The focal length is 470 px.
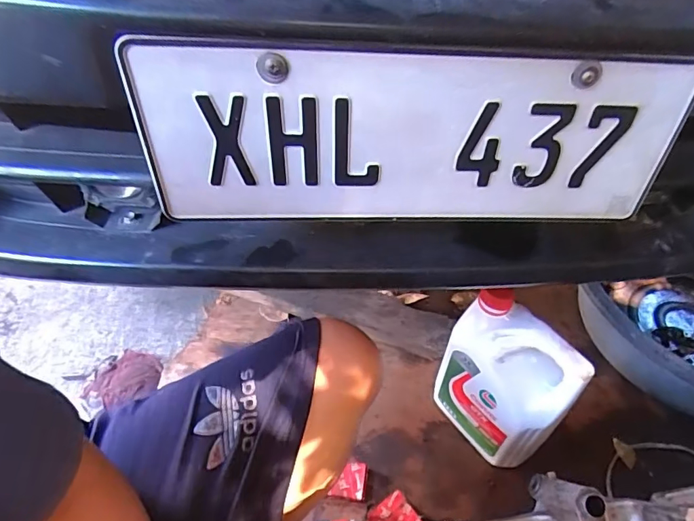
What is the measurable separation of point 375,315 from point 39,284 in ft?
2.282

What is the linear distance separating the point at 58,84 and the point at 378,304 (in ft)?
2.196

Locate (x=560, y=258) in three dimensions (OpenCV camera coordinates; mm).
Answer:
(217, -2, 460)

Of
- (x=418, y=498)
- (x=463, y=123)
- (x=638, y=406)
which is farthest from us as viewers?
(x=638, y=406)

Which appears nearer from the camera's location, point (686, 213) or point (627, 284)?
point (686, 213)

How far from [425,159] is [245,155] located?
5.21 inches

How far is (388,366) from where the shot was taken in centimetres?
85.9

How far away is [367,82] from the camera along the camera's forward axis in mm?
305

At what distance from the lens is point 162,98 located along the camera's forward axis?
31.0cm

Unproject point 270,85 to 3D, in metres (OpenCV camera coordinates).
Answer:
(-0.049, -0.114, 0.305)

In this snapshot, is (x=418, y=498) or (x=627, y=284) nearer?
(x=418, y=498)

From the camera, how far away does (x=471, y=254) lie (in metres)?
0.453

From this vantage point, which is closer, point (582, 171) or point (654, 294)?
point (582, 171)

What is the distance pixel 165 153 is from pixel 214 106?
54 mm

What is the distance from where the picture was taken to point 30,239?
1.513 feet

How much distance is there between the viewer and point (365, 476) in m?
0.715

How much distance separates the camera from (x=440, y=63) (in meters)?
0.298

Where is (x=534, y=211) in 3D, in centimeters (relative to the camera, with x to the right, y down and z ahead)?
(15.7, -4.1, 37.9)

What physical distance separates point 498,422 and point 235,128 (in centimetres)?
53.9

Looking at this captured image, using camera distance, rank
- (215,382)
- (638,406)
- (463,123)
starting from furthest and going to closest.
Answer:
(638,406), (215,382), (463,123)

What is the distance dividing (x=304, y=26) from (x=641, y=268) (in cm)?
41.0

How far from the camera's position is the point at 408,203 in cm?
37.2

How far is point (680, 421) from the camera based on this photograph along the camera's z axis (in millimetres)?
766
